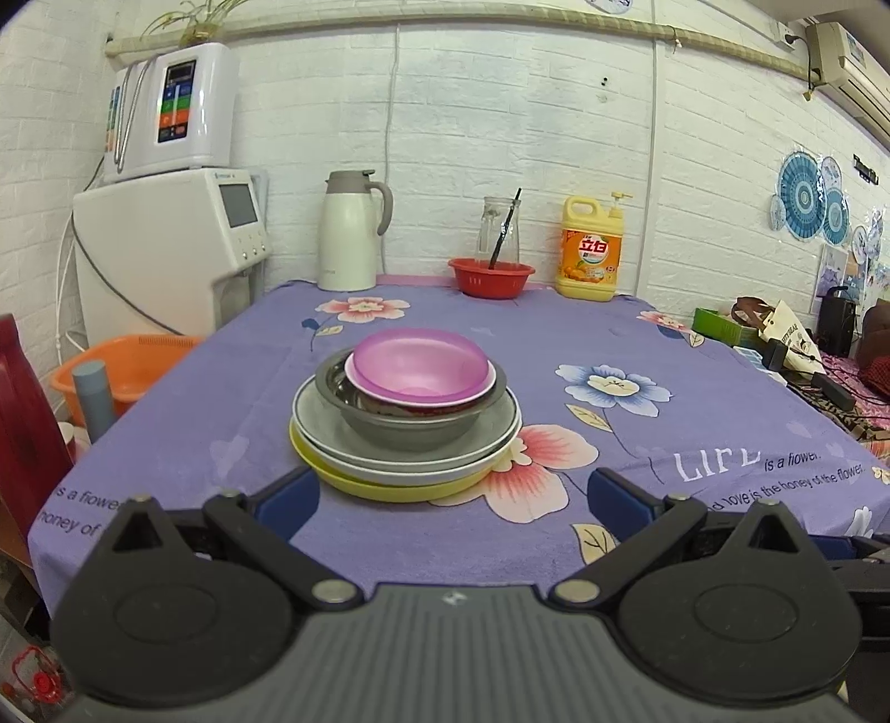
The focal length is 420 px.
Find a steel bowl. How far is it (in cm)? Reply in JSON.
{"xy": [401, 426], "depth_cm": 25.4}
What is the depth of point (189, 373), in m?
0.409
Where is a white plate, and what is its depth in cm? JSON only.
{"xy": [412, 465], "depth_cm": 24.4}
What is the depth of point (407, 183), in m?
0.881
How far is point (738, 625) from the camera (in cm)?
4.3
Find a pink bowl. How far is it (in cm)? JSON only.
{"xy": [420, 365], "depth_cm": 34.3}
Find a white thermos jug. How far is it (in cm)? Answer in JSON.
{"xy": [351, 234], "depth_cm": 78.6}
